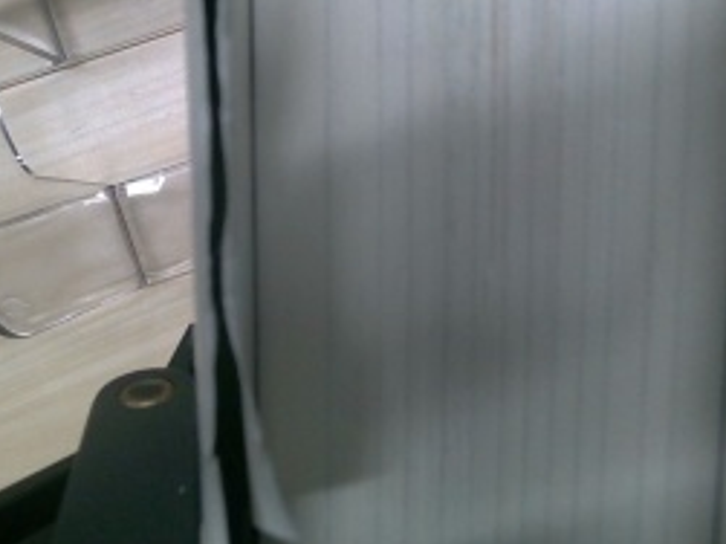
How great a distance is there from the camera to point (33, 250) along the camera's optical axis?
0.876 ft

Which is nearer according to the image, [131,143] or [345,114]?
[345,114]

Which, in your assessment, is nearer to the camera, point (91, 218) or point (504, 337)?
point (504, 337)

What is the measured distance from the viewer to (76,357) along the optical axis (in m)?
0.275

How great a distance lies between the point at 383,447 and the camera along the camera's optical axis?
62 mm

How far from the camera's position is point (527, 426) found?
6.2cm

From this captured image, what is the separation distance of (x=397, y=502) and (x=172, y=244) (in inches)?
9.00

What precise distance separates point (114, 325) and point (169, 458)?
22.8cm

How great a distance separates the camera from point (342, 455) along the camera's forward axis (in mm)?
62

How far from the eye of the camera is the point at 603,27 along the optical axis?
56 mm

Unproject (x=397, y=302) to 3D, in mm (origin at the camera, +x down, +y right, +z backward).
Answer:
(3, 3, -59)

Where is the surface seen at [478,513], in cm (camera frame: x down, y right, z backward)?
(2.4, 1.1, -6.3)

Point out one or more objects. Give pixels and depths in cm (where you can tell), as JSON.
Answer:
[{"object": "book", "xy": [516, 247], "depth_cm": 5.9}, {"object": "clear stand", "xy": [27, 160]}]

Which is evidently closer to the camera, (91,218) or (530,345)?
(530,345)

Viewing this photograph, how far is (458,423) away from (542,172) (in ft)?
0.083

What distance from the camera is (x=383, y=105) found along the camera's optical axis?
0.057m

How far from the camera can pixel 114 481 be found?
6.2 cm

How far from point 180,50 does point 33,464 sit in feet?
0.639
